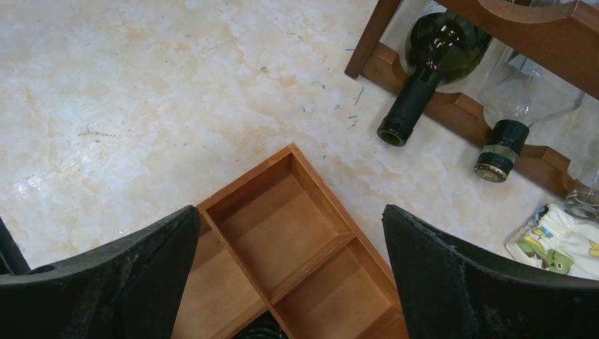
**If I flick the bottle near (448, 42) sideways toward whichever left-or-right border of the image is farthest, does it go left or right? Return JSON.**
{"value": "left"}

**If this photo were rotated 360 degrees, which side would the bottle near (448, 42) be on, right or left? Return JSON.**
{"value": "right"}

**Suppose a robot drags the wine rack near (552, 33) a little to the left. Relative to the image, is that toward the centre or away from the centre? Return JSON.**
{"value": "toward the centre"}

